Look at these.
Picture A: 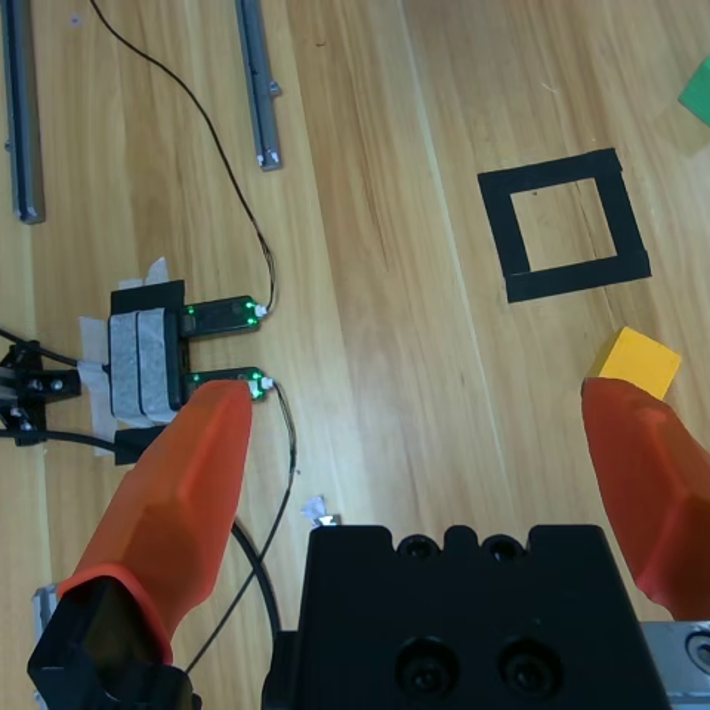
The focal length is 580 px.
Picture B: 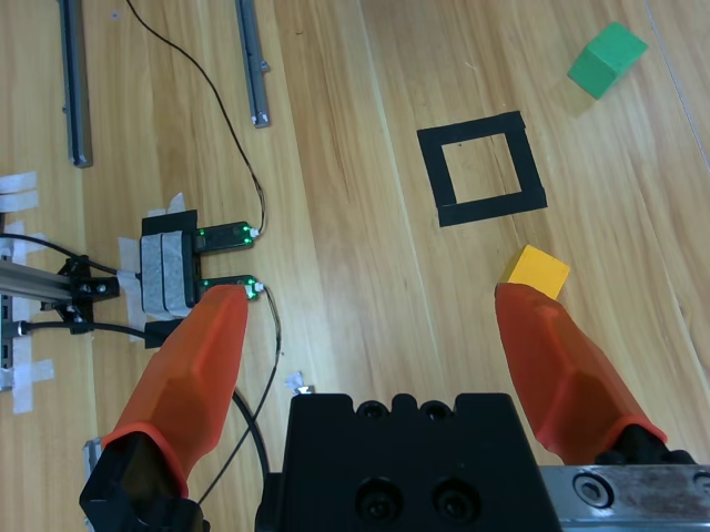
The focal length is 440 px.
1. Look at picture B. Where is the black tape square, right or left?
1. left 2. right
2.
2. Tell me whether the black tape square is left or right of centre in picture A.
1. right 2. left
1.
